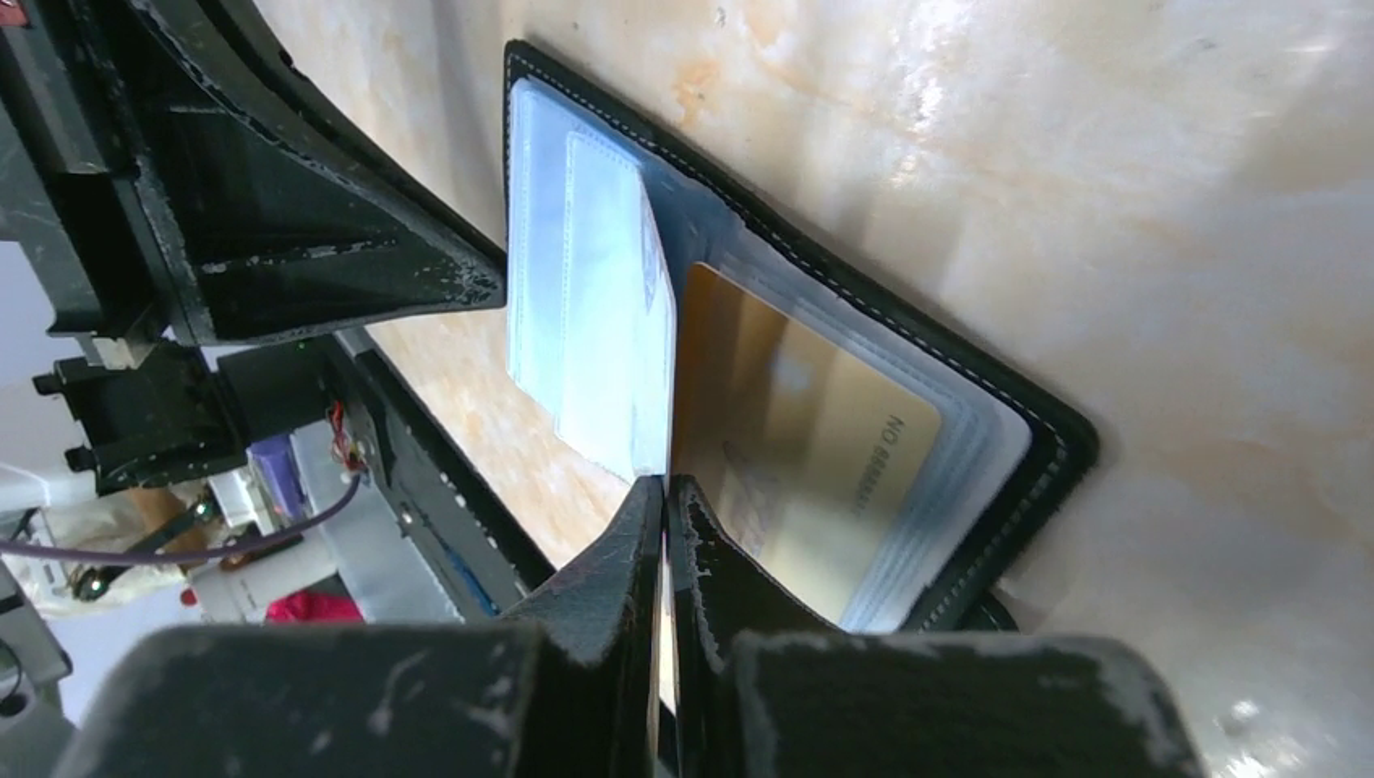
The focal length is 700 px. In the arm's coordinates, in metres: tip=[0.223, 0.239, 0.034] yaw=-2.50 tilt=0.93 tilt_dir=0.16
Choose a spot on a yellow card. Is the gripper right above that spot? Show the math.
Yellow card: pixel (804, 436)
Where the gripper would land: (736, 457)
Error right in the picture ≈ 0.019 m
Error up in the picture ≈ 0.014 m
Picture right, in the arm's axes = (cos(yaw), sin(yaw)) = (cos(-2.50), sin(-2.50)) = (-0.801, -0.598)
Picture up, in the arm's axes = (-sin(yaw), cos(yaw)) = (0.598, -0.801)
Move = error right * picture right + error up * picture up = 0.019 * (-0.801, -0.598) + 0.014 * (0.598, -0.801) = (-0.007, -0.023) m
New position = tip + move = (0.223, 0.239) + (-0.007, -0.023) = (0.216, 0.216) m
Distance to move = sqrt((-0.007)^2 + (-0.023)^2) = 0.024 m
Lined up (within 0.02 m)? 0.024 >= 0.02, so no
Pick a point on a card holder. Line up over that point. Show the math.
Card holder: pixel (1013, 453)
Where the gripper would land: (736, 457)
Error right in the picture ≈ 0.059 m
Error up in the picture ≈ 0.031 m
Picture right, in the arm's axes = (cos(yaw), sin(yaw)) = (cos(-2.50), sin(-2.50)) = (-0.801, -0.598)
Picture up, in the arm's axes = (-sin(yaw), cos(yaw)) = (0.598, -0.801)
Move = error right * picture right + error up * picture up = 0.059 * (-0.801, -0.598) + 0.031 * (0.598, -0.801) = (-0.029, -0.060) m
New position = tip + move = (0.223, 0.239) + (-0.029, -0.060) = (0.194, 0.179) m
Distance to move = sqrt((-0.029)^2 + (-0.060)^2) = 0.067 m
Already lined up (within 0.02 m)? 0.067 >= 0.02, so no
